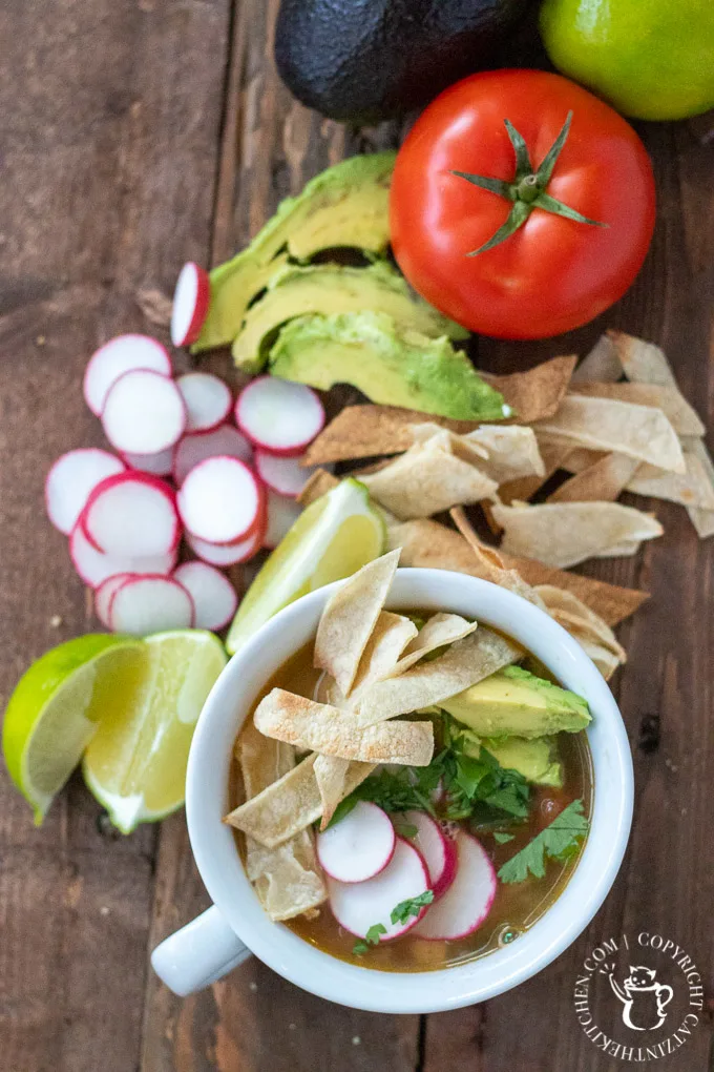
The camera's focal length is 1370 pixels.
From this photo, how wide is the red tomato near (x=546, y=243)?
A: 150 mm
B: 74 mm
B
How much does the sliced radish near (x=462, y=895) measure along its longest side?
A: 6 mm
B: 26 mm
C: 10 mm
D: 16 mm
B
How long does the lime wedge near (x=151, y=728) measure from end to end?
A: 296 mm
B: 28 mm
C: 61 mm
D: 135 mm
C
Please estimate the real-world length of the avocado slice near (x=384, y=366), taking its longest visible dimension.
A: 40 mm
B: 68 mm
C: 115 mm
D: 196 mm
B
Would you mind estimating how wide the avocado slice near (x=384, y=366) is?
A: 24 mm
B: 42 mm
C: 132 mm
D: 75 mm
A
